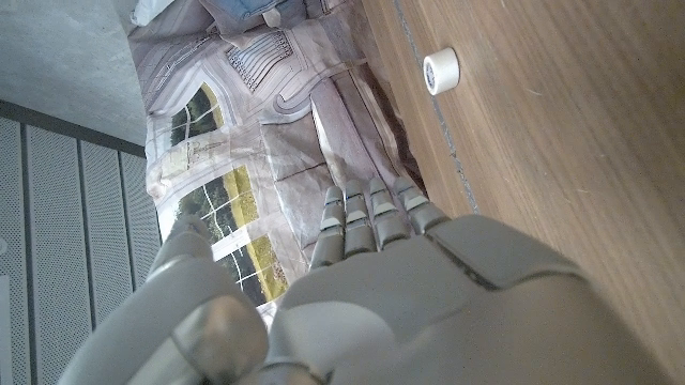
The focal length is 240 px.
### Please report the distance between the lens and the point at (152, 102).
Somewhere near 82.3 cm.

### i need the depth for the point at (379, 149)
Roughly 62.0 cm.

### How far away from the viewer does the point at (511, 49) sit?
Roughly 17.8 cm.

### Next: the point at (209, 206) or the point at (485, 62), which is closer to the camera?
The point at (485, 62) is closest.

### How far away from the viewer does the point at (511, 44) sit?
It's roughly 17.6 cm from the lens.

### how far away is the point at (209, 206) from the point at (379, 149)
I get 47.3 cm.

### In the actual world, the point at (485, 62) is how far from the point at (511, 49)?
The distance is about 3.6 cm.

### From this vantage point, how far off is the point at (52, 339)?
95.4 cm or so.

